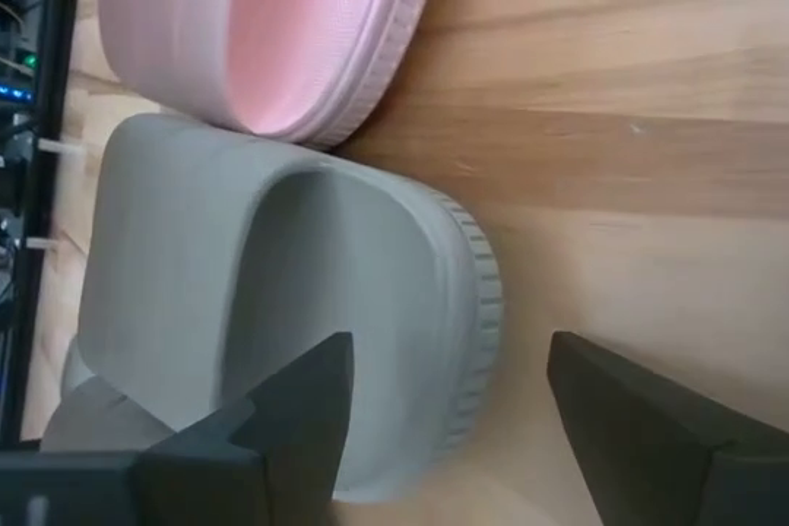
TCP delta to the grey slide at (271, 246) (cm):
5.4 left / 1.1 up / 3.9 forward
